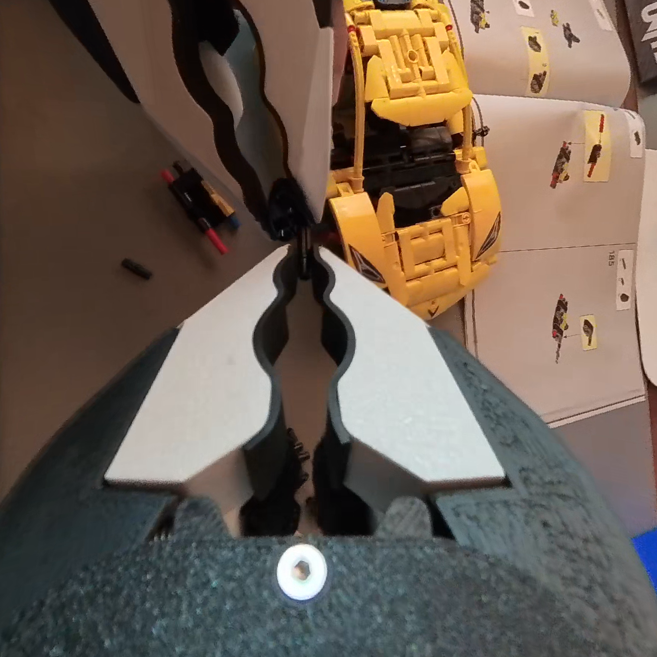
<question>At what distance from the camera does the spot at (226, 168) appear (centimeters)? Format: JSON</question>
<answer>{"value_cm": 13.6}</answer>
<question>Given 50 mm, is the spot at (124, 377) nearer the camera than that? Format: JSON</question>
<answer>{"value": false}</answer>
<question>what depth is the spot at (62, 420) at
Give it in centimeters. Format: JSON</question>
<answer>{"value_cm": 20.6}</answer>
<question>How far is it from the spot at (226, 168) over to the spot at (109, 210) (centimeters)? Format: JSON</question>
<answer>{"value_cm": 11.2}</answer>
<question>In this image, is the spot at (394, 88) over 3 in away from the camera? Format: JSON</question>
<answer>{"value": true}</answer>
